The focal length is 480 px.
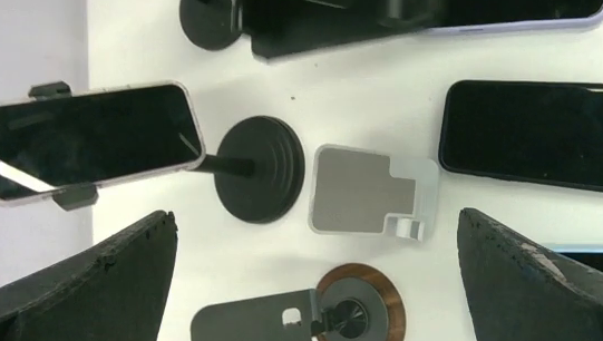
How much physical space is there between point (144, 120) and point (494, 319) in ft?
1.046

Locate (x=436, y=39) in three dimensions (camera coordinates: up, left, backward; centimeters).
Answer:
(11.3, -11.6, -40.8)

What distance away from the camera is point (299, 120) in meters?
0.487

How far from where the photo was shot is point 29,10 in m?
0.672

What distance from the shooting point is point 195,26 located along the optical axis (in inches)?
22.21

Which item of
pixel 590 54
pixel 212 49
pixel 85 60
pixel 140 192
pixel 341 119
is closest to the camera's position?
pixel 590 54

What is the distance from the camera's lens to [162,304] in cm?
13.9

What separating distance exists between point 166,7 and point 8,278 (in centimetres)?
38.5

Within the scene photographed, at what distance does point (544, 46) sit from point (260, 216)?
29.8 centimetres

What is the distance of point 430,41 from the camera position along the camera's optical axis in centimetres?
41.1

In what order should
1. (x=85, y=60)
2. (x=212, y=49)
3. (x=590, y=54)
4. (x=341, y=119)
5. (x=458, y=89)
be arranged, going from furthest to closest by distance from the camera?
(x=85, y=60), (x=212, y=49), (x=341, y=119), (x=458, y=89), (x=590, y=54)

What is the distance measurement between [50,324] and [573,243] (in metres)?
0.349

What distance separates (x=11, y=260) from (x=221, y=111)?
32.0 centimetres

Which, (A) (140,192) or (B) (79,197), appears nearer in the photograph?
(B) (79,197)

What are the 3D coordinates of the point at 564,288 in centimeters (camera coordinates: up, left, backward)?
(-2.1, -4.7, -8.4)

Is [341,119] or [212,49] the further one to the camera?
[212,49]

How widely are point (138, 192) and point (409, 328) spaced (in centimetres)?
38.5

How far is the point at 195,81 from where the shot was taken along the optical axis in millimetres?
579

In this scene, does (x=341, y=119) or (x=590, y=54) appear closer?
(x=590, y=54)

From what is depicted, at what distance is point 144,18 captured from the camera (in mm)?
645

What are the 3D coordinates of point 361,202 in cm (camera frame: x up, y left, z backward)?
(-2.4, -4.5, -36.0)

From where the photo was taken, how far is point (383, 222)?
0.371 m

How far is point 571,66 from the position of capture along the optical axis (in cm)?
34.6
